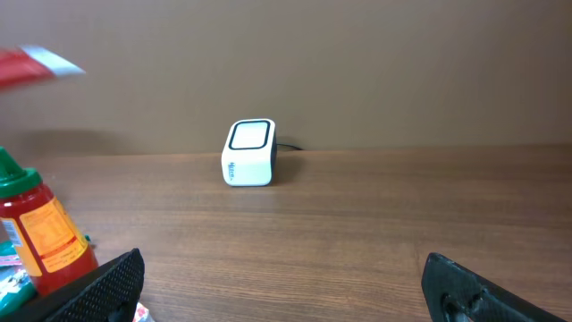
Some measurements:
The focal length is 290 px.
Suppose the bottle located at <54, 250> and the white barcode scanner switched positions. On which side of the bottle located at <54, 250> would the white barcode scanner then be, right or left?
Left
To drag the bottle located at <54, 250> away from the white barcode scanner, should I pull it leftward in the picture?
Yes
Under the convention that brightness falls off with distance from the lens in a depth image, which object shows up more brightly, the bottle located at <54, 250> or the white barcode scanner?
The bottle
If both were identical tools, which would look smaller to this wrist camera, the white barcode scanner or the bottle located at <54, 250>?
The white barcode scanner
